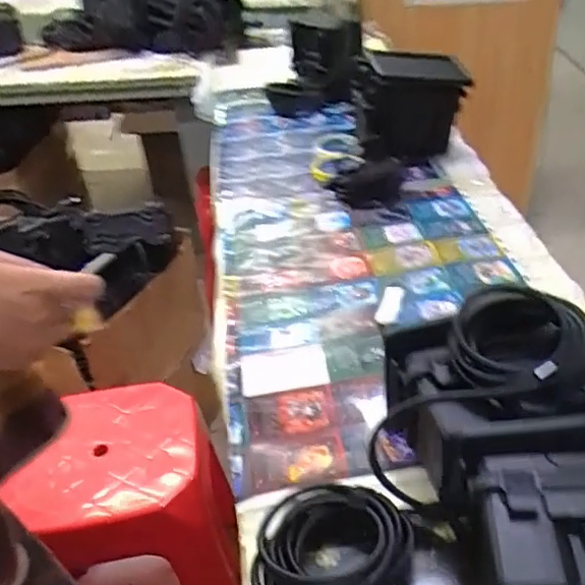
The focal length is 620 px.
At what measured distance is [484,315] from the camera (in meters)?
0.515

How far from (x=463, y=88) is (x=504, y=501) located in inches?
33.01

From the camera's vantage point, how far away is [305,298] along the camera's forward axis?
2.624 feet

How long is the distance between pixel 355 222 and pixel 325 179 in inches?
5.33

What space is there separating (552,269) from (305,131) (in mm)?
630

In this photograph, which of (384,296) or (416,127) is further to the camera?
(416,127)

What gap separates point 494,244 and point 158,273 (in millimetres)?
742

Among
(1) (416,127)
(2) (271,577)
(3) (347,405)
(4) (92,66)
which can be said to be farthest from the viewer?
(4) (92,66)

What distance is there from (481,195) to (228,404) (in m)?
0.555

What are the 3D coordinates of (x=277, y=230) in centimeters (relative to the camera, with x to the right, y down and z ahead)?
(-1.9, -8.5, 96.8)

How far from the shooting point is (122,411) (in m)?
1.033

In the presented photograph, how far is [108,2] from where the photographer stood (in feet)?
6.141

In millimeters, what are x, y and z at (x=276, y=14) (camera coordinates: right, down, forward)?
(-41, -936, 2393)

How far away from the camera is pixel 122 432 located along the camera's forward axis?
3.286 feet

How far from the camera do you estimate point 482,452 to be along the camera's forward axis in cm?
41.9

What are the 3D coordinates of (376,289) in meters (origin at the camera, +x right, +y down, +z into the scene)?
(0.109, 0.000, 0.791)

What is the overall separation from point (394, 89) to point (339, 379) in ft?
1.911

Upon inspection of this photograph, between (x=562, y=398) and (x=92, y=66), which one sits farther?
(x=92, y=66)

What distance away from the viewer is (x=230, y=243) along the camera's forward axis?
37.25 inches

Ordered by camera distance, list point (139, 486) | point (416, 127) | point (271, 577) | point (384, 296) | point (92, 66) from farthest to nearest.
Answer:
point (92, 66)
point (416, 127)
point (139, 486)
point (384, 296)
point (271, 577)

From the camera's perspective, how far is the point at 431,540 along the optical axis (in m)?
0.473

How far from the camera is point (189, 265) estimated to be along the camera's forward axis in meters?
1.423

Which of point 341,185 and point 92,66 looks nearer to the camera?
point 341,185
